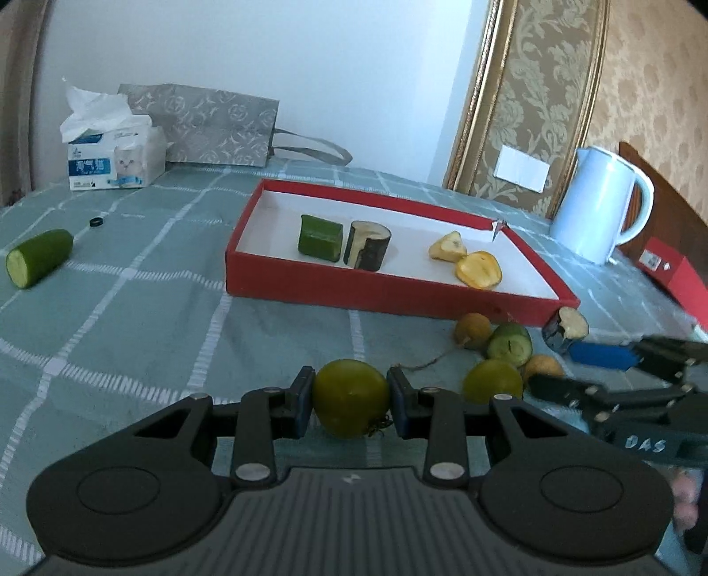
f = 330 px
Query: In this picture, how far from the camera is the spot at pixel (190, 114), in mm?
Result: approximately 434 mm
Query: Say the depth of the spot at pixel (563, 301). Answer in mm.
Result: approximately 261 mm
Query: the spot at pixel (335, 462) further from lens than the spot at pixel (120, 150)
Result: nope
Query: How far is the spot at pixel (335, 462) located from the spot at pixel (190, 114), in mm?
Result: approximately 539 mm
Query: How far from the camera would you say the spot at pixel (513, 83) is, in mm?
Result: approximately 642 mm
